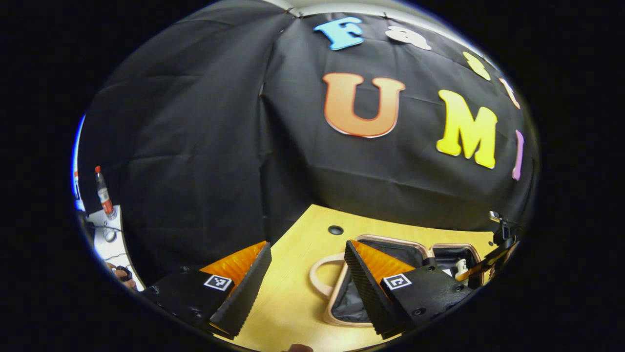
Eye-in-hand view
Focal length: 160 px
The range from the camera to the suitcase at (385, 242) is 34.6 centimetres.
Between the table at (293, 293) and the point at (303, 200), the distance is 46.9 centimetres.
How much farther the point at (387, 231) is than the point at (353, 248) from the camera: 35.8 centimetres.
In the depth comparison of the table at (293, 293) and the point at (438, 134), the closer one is the table at (293, 293).
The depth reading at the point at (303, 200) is 67.4 centimetres.
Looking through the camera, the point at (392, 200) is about 53.1 centimetres away.
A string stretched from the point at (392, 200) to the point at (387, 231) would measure 13.6 centimetres.
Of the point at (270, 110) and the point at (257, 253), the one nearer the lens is the point at (257, 253).
